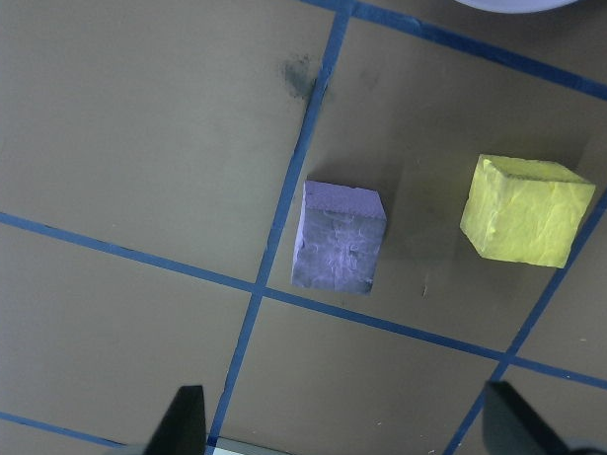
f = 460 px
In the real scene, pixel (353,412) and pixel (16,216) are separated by 359 millimetres, point to point.
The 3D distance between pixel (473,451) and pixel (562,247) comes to 275 millimetres.
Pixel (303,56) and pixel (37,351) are 375 millimetres apart.
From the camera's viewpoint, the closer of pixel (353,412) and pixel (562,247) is pixel (562,247).
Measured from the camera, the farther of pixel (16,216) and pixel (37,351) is pixel (37,351).
